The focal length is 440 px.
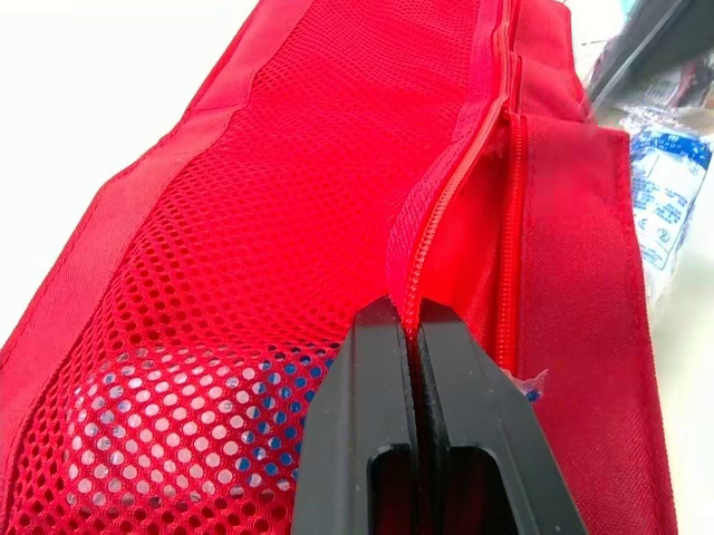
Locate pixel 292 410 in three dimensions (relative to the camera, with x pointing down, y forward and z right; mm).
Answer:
(32, 96, -15)

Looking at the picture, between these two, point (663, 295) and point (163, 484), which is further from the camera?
point (663, 295)

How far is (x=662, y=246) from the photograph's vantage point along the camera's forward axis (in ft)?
0.493

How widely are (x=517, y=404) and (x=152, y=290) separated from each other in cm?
9.4

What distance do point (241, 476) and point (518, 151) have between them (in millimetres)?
125

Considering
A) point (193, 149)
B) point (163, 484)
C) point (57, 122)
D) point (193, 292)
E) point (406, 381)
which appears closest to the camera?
point (406, 381)

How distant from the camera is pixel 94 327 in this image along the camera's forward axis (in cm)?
11.2

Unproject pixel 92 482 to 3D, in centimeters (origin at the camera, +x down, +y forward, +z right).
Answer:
(4.4, 8.9, -5.5)

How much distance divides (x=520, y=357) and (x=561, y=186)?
0.066 metres

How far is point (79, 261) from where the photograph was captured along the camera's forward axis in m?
0.141

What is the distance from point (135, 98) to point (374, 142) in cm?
13.6

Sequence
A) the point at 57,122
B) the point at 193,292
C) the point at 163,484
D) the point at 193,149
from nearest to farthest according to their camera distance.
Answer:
the point at 163,484 → the point at 193,292 → the point at 193,149 → the point at 57,122

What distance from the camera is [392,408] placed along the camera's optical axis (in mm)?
61

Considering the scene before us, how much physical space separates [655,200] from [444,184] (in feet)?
0.343

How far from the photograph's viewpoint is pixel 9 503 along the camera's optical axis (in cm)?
9.4

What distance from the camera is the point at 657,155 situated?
167mm

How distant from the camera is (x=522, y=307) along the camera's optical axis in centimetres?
12.2

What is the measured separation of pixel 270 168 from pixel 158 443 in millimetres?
87

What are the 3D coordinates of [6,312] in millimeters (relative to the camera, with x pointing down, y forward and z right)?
(14, 135, -111)

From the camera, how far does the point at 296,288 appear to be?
0.386 feet

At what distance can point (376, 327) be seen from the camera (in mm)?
77

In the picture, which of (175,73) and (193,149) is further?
(175,73)

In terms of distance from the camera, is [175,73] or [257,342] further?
[175,73]
